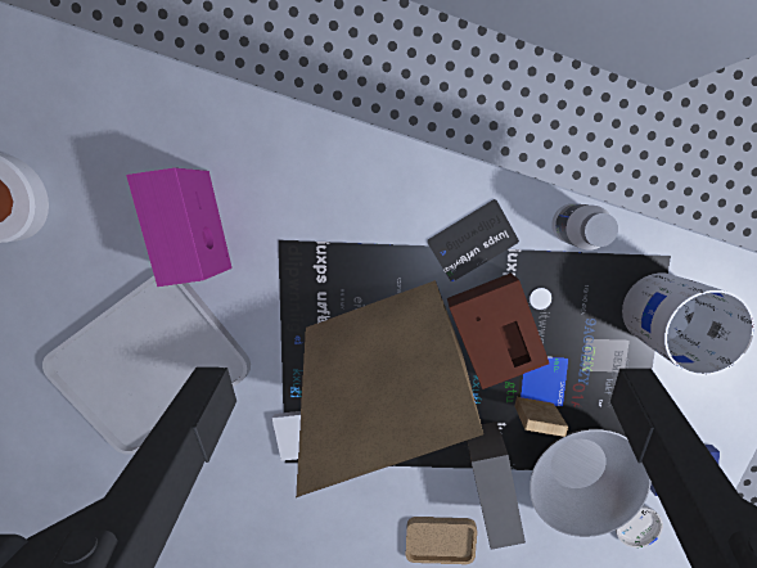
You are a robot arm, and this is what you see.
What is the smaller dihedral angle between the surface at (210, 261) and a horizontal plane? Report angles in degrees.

90

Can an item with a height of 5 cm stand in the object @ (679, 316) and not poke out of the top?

yes

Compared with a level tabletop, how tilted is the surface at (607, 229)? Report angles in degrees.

0

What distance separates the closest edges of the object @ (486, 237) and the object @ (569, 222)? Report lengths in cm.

4

